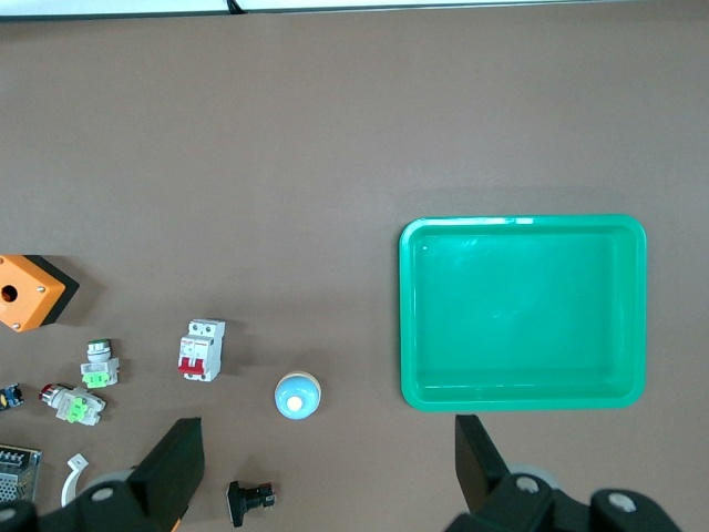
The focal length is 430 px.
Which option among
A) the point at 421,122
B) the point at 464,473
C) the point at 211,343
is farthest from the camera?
the point at 421,122

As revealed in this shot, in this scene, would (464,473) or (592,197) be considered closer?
(464,473)

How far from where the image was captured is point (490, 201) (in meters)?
0.599

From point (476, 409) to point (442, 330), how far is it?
115 mm

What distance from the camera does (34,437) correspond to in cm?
62.0

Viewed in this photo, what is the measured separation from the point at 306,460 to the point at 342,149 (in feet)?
1.470

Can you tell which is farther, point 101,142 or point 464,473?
point 101,142

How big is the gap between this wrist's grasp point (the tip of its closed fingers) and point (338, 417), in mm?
477

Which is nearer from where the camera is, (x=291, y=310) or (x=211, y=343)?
(x=211, y=343)

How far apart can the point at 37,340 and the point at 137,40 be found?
0.452 meters

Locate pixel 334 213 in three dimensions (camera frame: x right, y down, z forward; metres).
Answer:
(-0.032, -0.076, 0.602)

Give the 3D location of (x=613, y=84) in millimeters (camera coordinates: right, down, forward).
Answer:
(356, -254, 590)

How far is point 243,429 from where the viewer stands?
2.025 ft

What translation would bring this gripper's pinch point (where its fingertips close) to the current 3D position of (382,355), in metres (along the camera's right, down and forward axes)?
(0.047, 0.065, 0.446)

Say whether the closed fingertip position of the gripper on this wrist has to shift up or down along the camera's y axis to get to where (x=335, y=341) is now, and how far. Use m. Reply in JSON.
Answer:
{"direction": "down", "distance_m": 0.046}

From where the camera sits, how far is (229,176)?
23.65 inches

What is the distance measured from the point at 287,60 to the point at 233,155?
0.152m

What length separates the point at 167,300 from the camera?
2.000ft

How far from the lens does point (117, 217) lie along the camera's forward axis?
0.604m

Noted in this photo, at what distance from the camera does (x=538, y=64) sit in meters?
0.590

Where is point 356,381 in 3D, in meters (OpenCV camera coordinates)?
(-0.001, 0.163, 0.612)

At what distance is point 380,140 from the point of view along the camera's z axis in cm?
59.7

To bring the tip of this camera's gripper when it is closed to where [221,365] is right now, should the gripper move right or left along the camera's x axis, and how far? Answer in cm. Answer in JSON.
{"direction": "left", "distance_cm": 18.3}

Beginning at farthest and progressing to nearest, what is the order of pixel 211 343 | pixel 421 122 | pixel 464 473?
pixel 421 122, pixel 211 343, pixel 464 473

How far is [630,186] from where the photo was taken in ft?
1.956

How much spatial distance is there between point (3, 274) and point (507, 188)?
679mm

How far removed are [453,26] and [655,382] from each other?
0.580m
